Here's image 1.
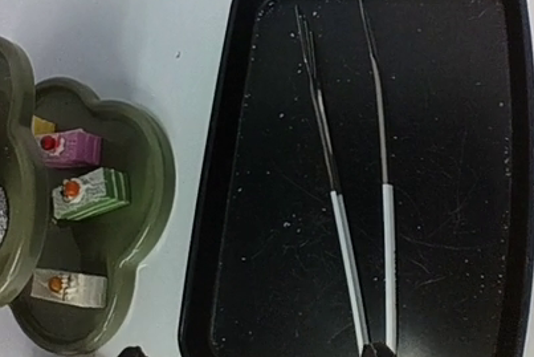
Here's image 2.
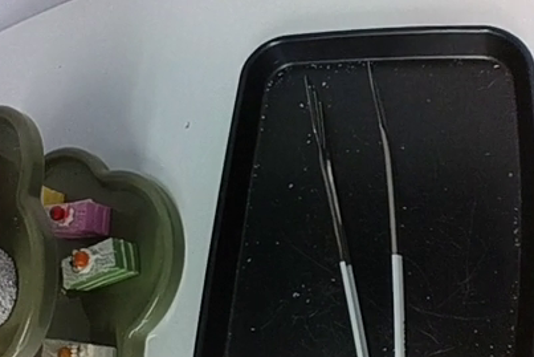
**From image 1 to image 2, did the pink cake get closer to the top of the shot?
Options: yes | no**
no

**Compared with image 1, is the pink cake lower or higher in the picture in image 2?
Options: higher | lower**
lower

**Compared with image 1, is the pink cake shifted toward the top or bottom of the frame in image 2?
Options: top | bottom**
bottom

